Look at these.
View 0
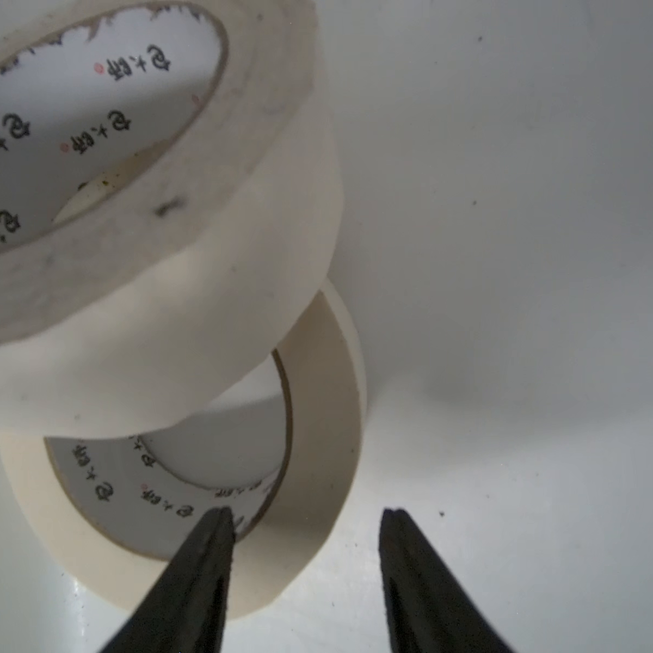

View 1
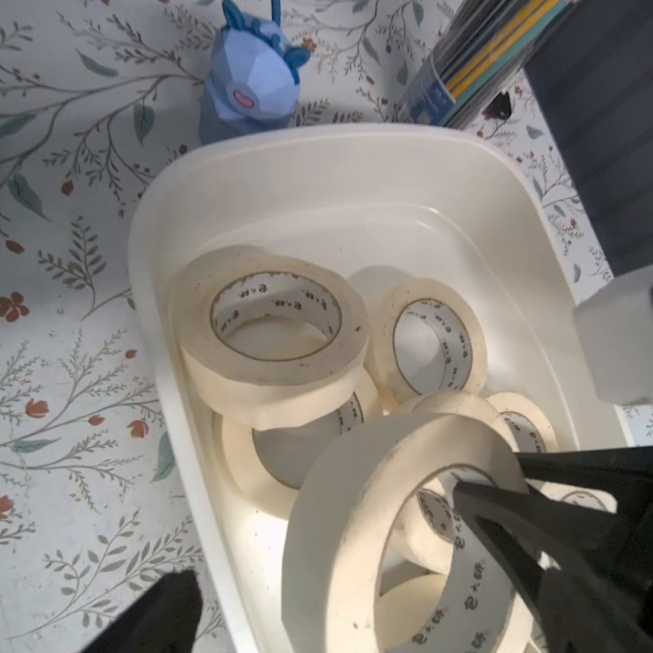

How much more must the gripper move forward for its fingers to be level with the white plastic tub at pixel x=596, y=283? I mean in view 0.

4.8 centimetres

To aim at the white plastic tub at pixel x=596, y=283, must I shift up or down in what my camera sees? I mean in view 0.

Up

